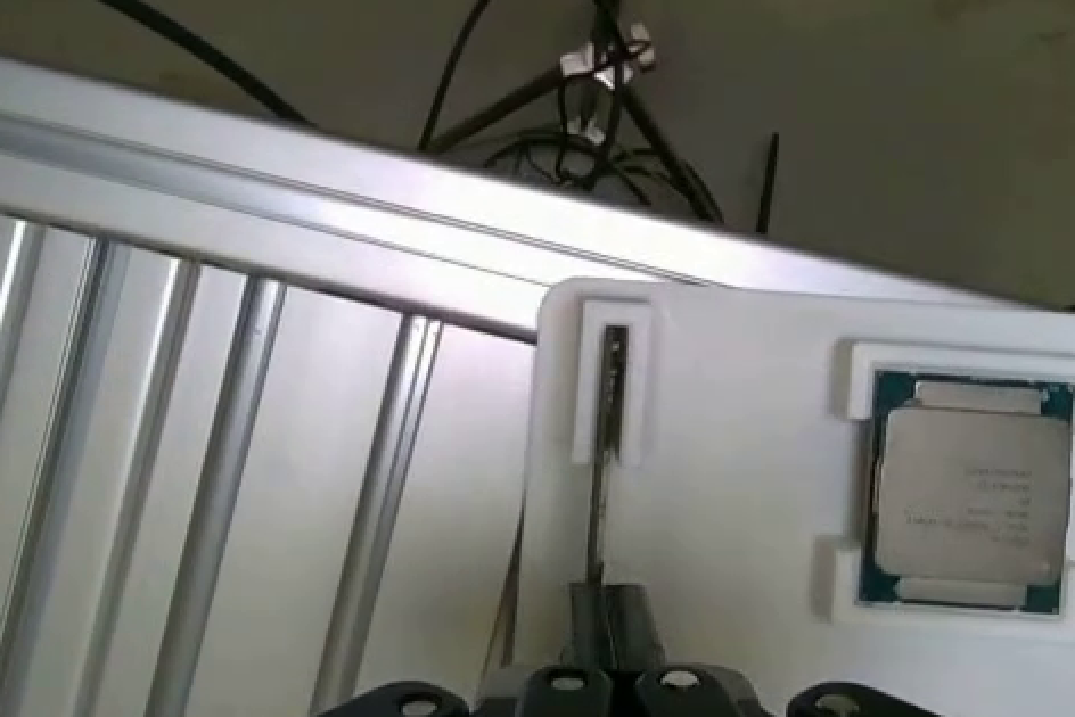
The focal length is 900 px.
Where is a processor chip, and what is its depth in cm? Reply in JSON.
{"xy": [969, 451], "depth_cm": 19.8}
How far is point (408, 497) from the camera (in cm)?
22.1
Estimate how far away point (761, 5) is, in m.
1.077
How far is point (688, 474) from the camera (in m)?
0.211
